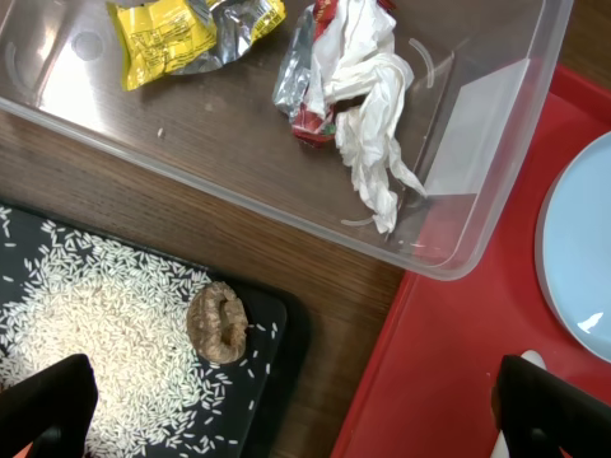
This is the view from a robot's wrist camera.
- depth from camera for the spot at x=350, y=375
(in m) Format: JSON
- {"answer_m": 0.297}
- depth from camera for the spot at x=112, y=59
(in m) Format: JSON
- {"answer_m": 0.270}
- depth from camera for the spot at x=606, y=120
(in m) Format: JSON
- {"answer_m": 0.330}
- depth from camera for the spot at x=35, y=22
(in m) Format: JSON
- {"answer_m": 0.262}
